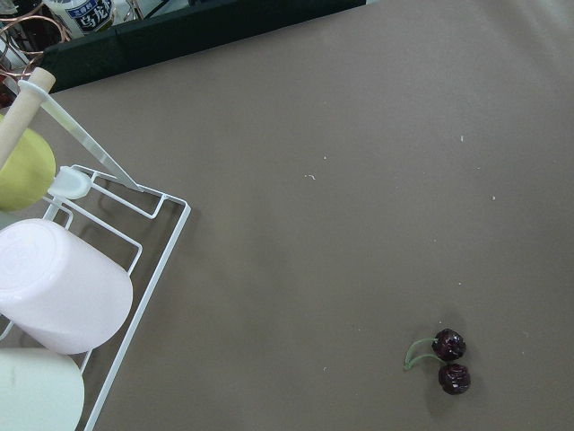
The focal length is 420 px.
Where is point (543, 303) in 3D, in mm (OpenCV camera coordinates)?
(235, 78, 383)

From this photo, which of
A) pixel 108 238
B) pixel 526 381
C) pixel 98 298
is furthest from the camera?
pixel 108 238

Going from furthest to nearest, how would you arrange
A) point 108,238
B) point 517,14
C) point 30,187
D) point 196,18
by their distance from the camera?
point 517,14 > point 196,18 > point 108,238 > point 30,187

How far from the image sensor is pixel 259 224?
41.4cm

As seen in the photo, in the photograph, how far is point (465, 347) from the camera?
0.354m

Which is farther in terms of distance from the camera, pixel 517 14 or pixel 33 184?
pixel 517 14

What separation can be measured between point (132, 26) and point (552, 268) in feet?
1.591

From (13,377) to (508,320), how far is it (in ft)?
1.265

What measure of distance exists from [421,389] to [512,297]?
120 millimetres

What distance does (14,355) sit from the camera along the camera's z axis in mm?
258

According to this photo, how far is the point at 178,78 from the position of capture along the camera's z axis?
1.552ft

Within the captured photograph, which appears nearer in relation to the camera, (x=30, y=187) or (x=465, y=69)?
(x=30, y=187)

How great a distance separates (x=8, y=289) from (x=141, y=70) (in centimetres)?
32.2

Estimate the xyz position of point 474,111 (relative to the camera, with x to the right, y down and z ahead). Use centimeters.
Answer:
(20.2, -11.5, 45.0)

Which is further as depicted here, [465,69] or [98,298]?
[465,69]

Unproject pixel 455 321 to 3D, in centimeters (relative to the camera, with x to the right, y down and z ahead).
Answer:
(15.2, 9.4, 37.9)

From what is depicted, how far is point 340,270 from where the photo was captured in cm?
39.6

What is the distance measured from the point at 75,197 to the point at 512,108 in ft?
1.425

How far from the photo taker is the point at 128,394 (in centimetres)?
36.5

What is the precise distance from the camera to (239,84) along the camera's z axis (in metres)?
0.468

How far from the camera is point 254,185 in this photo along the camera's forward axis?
0.427 metres

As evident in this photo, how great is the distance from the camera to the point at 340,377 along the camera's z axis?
36.6cm

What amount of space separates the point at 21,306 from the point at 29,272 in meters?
0.020
